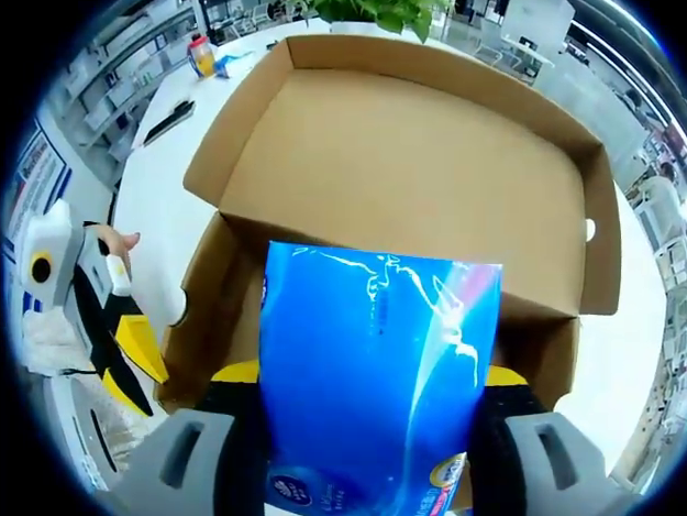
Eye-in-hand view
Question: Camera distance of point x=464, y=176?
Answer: 5.1 in.

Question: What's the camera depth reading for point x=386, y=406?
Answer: 2.6 in.

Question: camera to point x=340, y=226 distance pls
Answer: 5.4 in.

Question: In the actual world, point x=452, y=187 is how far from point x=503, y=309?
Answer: 3.8 in.

